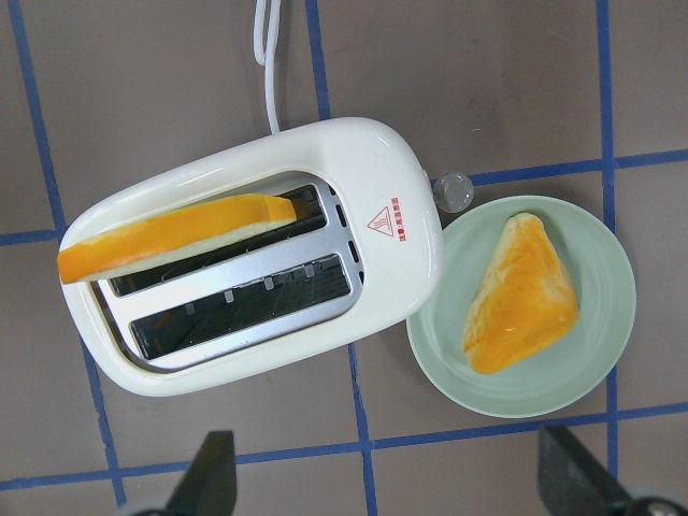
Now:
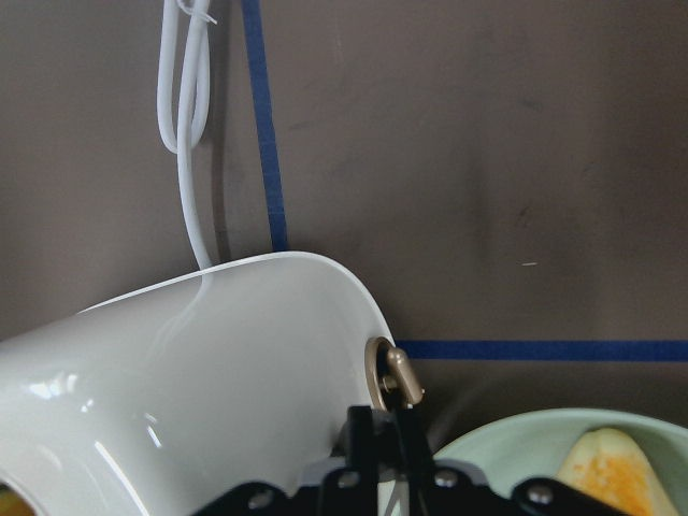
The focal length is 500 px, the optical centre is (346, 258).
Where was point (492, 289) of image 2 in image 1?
[456, 146]
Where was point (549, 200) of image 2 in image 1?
[485, 93]
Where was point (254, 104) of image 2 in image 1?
[309, 36]
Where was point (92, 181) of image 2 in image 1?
[177, 89]
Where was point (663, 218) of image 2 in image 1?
[538, 101]
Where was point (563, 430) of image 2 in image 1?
[498, 218]
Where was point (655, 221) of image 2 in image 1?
[535, 103]
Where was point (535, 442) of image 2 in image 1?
[484, 229]
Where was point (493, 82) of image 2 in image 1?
[455, 28]
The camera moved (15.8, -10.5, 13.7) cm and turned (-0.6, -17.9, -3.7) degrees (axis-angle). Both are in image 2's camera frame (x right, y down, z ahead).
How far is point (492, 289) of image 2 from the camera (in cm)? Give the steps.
In image 1: (456, 146)
Lens distortion: small
Without the rotation = (456, 146) rotated by (0.6, 17.9, 3.7) degrees = (647, 139)
Parallax in x = 647 − 492 = 155 px
Pixels from centre = 647 − 346 = 301 px
Depth = (focal length × move right − pixels from centre × move ahead) / parallax = (500 × 15.8 − 301 × 13.7) / 155 = (7900 − 4123.7) / 155 = 3776.3 / 155 = 24.4 cm
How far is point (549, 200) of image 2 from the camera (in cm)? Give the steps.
In image 1: (485, 93)
Lens distortion: small
Without the rotation = (485, 93) rotated by (0.6, 17.9, 3.7) degrees = (690, 77)
Parallax in x = 690 − 549 = 141 px
Pixels from centre = 690 − 346 = 344 px
Depth = (focal length × move right − pixels from centre × move ahead) / parallax = (500 × 15.8 − 344 × 13.7) / 141 = (7900 − 4712.8) / 141 = 3187.2 / 141 = 22.6 cm
